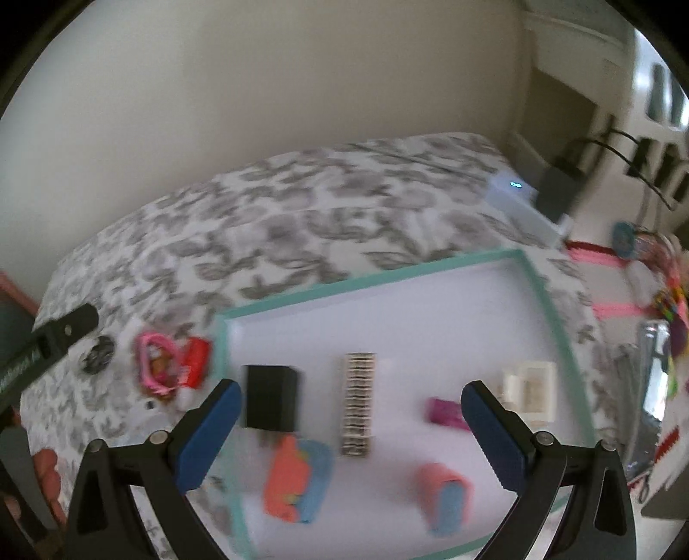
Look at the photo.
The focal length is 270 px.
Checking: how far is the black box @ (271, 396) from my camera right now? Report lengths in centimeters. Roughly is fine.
About 18 centimeters.
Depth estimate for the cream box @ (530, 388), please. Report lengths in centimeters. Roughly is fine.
Somewhere near 16 centimeters.
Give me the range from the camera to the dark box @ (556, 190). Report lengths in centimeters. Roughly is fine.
The dark box @ (556, 190) sits about 20 centimeters away.
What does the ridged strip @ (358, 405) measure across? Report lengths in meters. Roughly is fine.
0.02 meters wide.
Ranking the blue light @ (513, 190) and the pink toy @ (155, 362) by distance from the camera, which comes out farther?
Probably the blue light.
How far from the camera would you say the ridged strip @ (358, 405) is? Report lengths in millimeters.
I'd estimate 184 millimeters.
